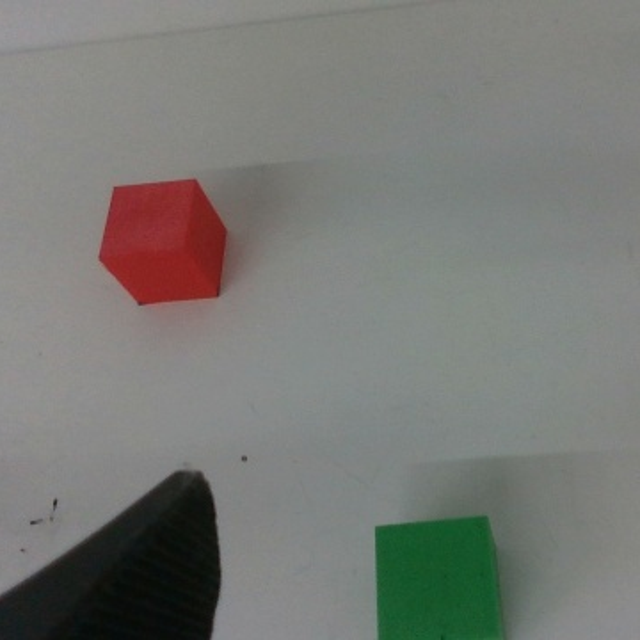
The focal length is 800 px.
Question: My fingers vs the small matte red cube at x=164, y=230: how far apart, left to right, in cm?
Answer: 14.9 left

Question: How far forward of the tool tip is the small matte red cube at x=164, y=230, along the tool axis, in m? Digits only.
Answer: 0.339

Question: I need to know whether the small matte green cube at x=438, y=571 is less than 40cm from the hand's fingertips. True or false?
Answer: True.

